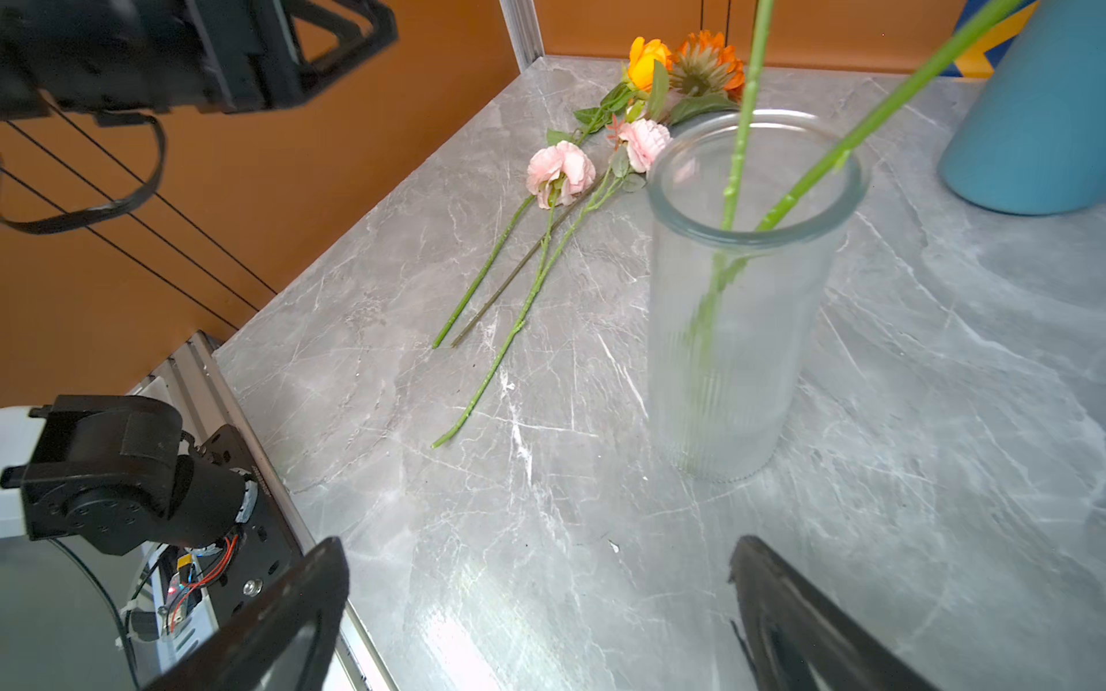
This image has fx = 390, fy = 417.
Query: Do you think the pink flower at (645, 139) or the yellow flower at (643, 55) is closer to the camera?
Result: pink flower
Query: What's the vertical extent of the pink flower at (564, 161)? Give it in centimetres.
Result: 5.5
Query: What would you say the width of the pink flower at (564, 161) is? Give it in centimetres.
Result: 7.4
